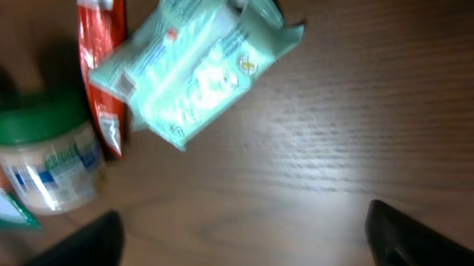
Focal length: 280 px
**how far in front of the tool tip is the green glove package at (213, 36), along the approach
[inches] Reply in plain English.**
About 2.9 inches, forward only.

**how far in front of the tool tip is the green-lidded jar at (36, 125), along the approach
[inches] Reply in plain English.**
About 3.6 inches, forward only.

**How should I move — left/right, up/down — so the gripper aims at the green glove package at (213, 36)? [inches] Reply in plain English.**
Jog 0.5 inches left and 2.2 inches up.

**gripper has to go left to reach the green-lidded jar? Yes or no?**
yes

